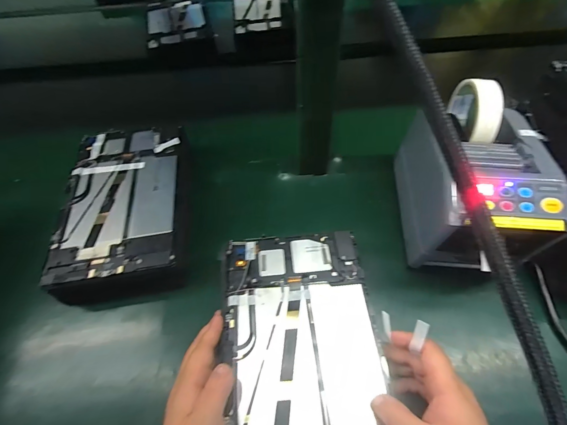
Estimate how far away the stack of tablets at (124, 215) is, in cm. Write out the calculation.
Opposite edges: (109, 131), (109, 298)
Physical span: about 22.0 cm
Span in pixels = 298 - 131 = 167 px
Focal length: about 320 px
Depth = focal length * physical span / span in pixels = 320 * 22.0 / 167 = 42.2 cm
